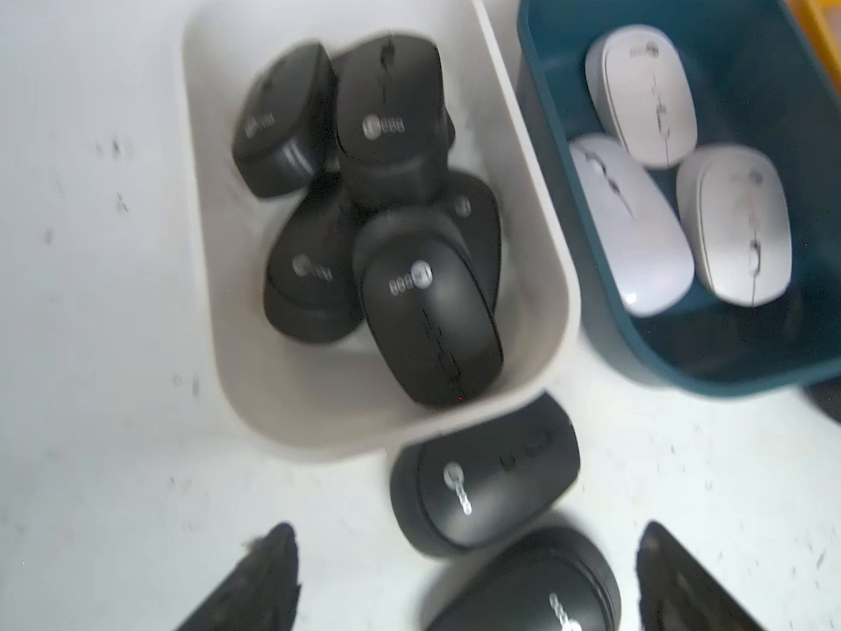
offset to the stray mouse at pixel x=641, y=234, gripper frame = right: 10 cm, then up: 0 cm, then forward: 18 cm
the glossy black oval plastic mouse at pixel x=422, y=296 L-R distance from jaws = left: 2 cm
forward distance from fingertips along the tool axis to the glossy black oval plastic mouse at pixel x=422, y=296 = 12 cm
sideways alignment to the smooth white plastic tub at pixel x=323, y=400 = left: 8 cm
TCP to the smooth white plastic tub along tool axis = 12 cm
